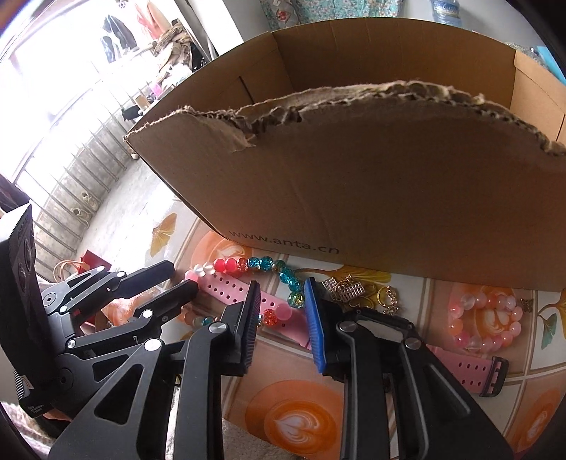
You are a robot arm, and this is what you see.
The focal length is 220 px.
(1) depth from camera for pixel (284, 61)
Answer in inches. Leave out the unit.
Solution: 7.7
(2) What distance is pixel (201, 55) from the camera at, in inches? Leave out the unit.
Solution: 52.5
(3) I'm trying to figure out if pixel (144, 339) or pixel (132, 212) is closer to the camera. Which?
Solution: pixel (144, 339)
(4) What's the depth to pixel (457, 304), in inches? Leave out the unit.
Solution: 3.5
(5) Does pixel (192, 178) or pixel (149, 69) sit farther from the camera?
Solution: pixel (149, 69)
